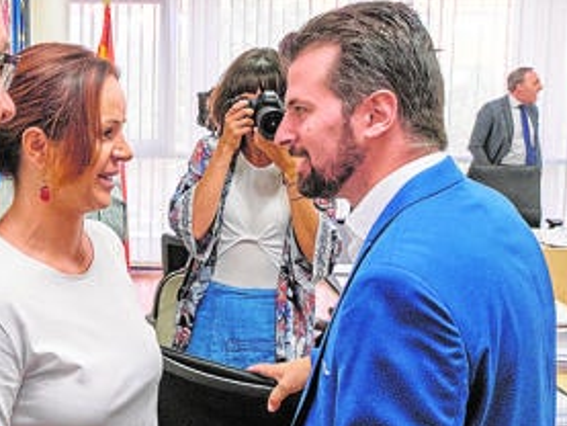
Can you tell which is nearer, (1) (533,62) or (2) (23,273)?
(2) (23,273)

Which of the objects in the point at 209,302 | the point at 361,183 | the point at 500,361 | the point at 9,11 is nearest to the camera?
the point at 500,361

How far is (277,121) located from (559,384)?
3.38ft

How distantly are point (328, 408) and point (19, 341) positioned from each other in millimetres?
415

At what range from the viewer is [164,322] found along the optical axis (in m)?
2.75

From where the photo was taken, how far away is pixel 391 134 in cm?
139

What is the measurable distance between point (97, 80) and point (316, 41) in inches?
13.2

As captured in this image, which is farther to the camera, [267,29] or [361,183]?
[267,29]

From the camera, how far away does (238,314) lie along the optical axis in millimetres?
2490

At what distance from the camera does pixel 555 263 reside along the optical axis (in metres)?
4.84

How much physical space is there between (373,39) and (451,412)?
548 mm

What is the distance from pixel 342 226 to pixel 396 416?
4.82 ft

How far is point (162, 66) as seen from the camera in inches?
313

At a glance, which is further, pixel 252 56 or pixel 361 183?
pixel 252 56

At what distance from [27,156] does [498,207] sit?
681 millimetres

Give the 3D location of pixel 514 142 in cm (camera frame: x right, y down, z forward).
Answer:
(164, -50, 711)

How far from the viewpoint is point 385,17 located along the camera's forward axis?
4.67 ft

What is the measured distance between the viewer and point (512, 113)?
708cm

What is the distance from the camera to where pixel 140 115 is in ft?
26.3

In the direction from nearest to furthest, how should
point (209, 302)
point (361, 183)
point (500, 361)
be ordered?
point (500, 361) < point (361, 183) < point (209, 302)

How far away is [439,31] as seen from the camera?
799cm

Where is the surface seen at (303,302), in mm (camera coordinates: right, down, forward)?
(52, 234, 2532)

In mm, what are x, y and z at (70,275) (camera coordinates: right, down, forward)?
(-307, 90, 1361)
